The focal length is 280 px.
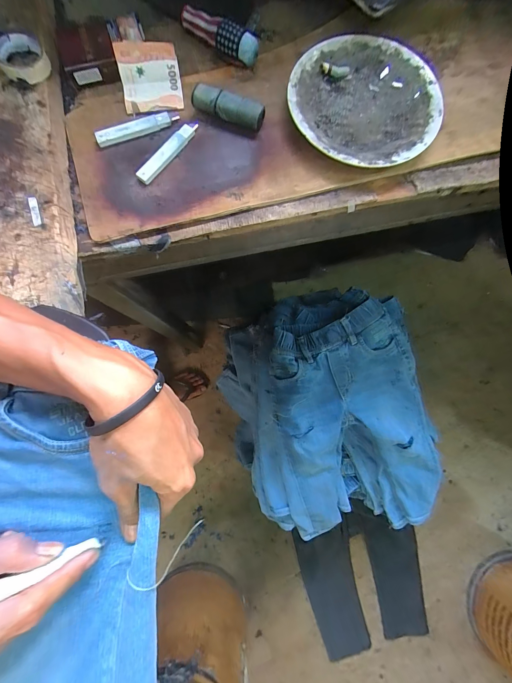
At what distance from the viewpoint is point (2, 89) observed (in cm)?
30.6

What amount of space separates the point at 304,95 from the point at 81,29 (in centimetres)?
26.0

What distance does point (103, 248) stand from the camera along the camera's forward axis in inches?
11.90

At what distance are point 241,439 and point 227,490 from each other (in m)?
0.211

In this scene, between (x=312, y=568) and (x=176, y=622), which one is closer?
(x=176, y=622)

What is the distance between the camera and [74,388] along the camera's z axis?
0.639 feet

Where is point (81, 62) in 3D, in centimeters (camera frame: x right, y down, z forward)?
(-19.0, -30.4, 30.9)

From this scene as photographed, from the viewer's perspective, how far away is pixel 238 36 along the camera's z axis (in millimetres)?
316

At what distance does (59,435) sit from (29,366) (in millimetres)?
70

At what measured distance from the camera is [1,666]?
0.218m

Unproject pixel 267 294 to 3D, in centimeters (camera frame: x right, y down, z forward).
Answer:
(4.5, -18.6, 112.9)

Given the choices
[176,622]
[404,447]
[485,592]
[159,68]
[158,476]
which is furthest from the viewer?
[485,592]

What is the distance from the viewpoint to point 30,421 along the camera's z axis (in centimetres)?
23.3

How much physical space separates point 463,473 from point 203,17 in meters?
1.415

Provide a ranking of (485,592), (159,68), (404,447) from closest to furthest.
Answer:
(159,68)
(404,447)
(485,592)

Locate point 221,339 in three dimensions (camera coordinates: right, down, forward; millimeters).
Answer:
(-134, -7, 1109)

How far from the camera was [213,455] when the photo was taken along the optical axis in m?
1.083

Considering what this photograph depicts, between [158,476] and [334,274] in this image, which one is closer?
[158,476]

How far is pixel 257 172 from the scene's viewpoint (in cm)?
32.2

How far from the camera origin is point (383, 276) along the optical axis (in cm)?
120.3

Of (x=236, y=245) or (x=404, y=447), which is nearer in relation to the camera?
(x=236, y=245)

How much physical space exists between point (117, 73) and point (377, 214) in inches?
13.91

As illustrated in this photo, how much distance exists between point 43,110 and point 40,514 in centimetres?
40.1
